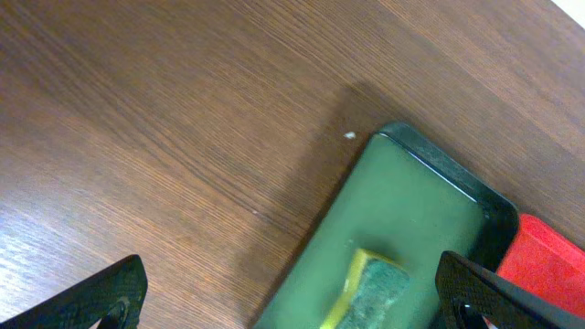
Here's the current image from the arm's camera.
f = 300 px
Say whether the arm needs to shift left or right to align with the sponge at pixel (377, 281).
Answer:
Right.
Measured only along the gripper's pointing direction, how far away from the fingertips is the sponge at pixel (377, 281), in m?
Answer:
0.140 m.
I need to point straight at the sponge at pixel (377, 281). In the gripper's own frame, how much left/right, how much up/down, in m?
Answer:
Right 0.083 m, down 0.159 m.
